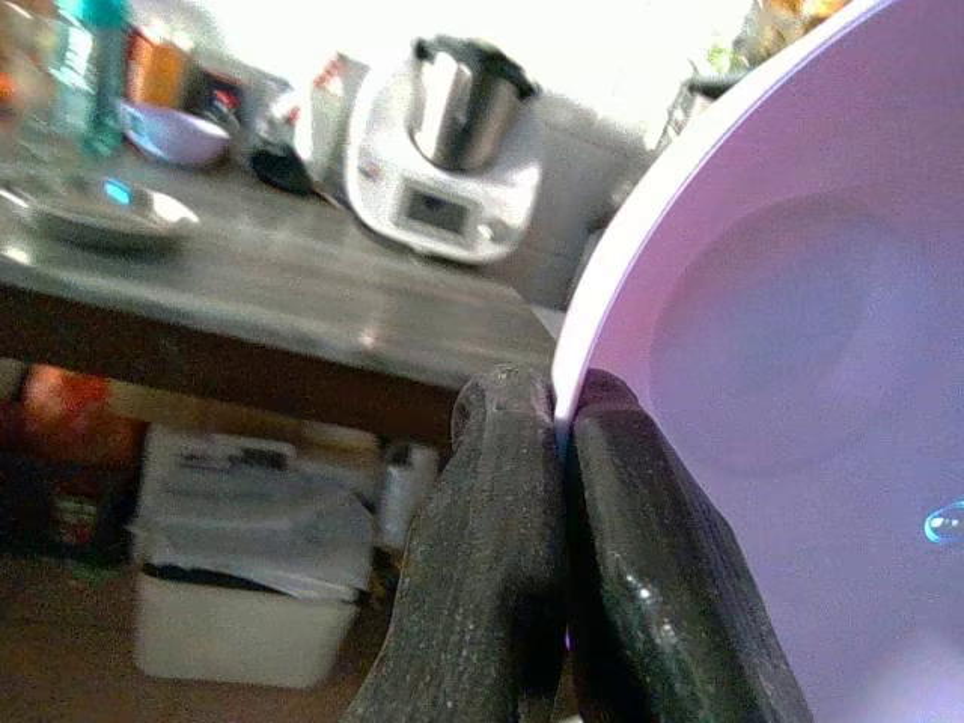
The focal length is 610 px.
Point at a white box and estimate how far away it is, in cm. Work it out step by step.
Pixel: (199, 631)
Edge pixels: (137, 623), (336, 650)
Apparent size = sqrt((336 - 137)**2 + (650 - 623)**2) = 201 px
Physical size ~ 28.9 cm
Distance from the camera = focal length * physical size / apparent size = 610 * 28.9 / 201 = 87.7 cm
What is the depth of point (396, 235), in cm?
83.9
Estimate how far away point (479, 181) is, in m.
0.90
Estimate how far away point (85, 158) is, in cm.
74.7
